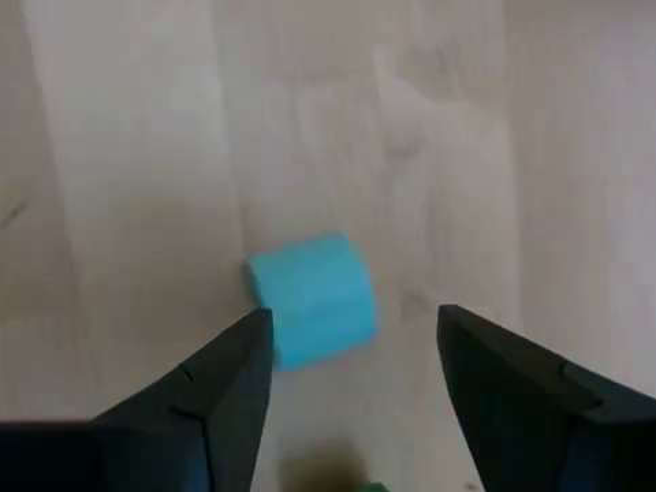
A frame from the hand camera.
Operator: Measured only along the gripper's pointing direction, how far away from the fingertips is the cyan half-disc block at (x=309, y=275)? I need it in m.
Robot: 0.018 m
